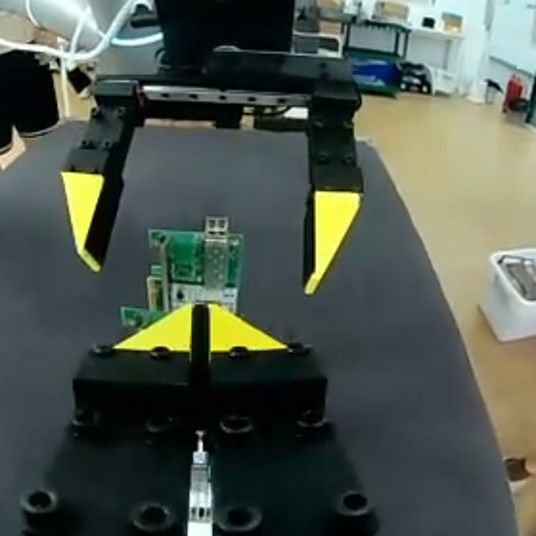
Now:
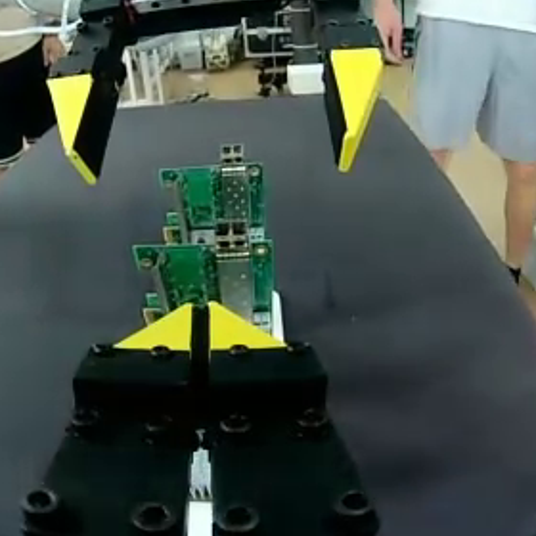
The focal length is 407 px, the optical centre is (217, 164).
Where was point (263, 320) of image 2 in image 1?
hidden
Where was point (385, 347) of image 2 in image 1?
[339, 396]
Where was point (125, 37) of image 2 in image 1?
[134, 122]
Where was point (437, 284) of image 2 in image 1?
[394, 342]
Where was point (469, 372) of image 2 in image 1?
[411, 427]
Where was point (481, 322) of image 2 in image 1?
[429, 383]
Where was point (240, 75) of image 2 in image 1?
hidden
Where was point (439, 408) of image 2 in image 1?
[379, 456]
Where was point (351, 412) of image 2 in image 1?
hidden
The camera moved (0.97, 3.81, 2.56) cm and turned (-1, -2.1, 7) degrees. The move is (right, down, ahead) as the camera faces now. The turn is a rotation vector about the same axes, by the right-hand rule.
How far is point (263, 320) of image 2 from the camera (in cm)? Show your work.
In image 1: hidden, so can't triangulate
Estimated depth ≈ 20.2 cm
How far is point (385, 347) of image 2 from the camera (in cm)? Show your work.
In image 1: (339, 396)
Lens distortion: too large to triangulate
Estimated depth ≈ 26.4 cm
